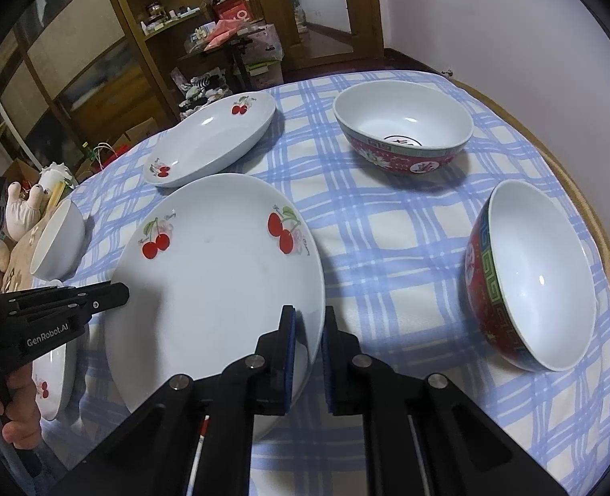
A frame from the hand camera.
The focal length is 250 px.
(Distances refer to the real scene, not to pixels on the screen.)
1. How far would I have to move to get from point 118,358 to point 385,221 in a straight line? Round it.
23 cm
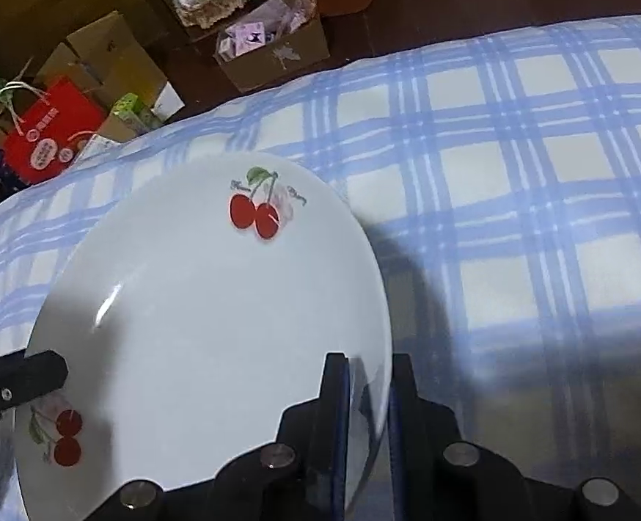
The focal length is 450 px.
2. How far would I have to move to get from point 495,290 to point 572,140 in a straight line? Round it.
8 cm
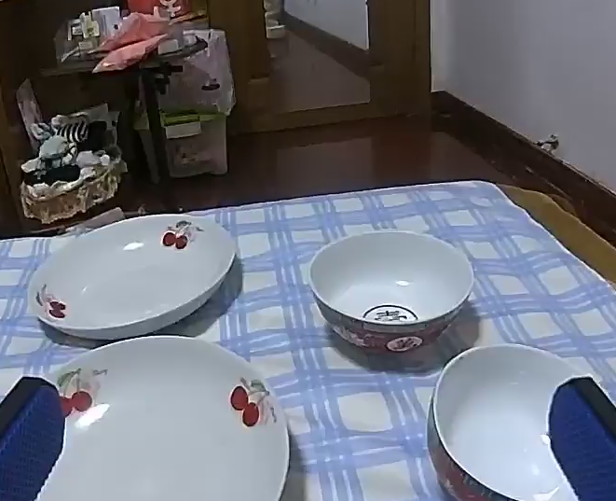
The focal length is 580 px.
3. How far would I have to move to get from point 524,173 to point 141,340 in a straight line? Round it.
161 cm
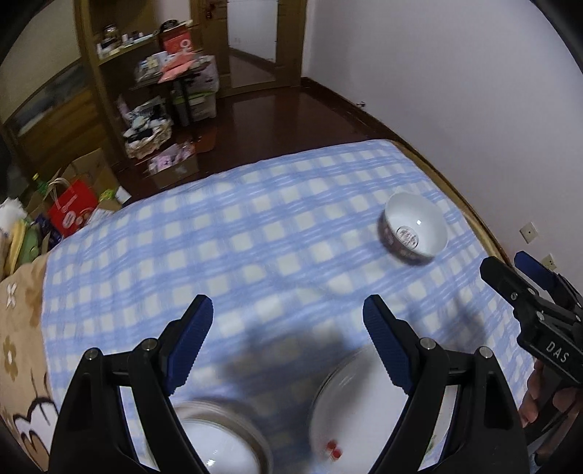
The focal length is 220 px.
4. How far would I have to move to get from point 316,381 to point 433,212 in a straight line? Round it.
30 cm
